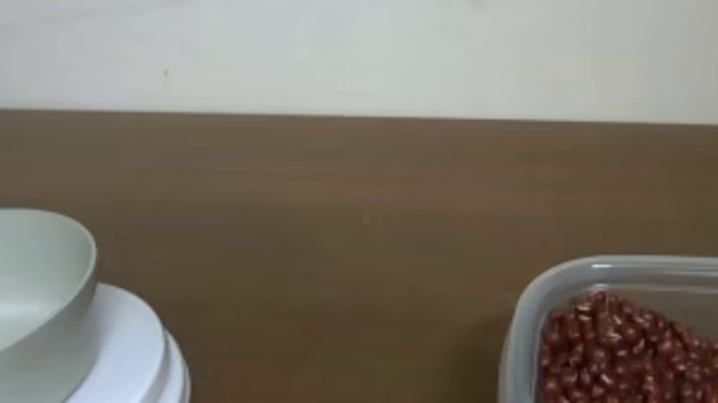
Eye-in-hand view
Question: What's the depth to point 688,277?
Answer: Estimated at 29.3 cm.

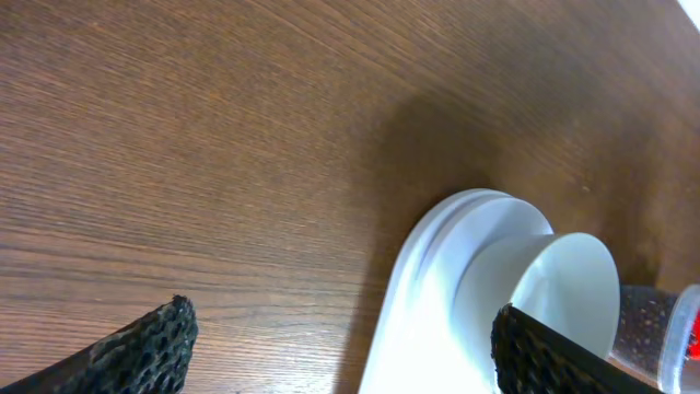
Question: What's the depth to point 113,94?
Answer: Estimated at 16.5 cm.

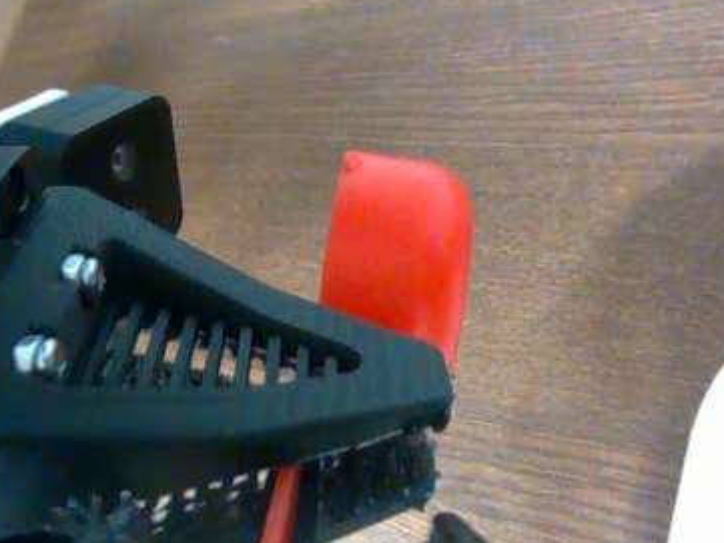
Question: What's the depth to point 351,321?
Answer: Estimated at 11.1 cm.

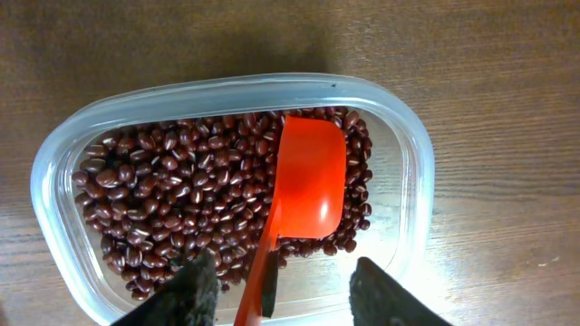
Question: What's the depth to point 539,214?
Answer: Estimated at 22.6 cm.

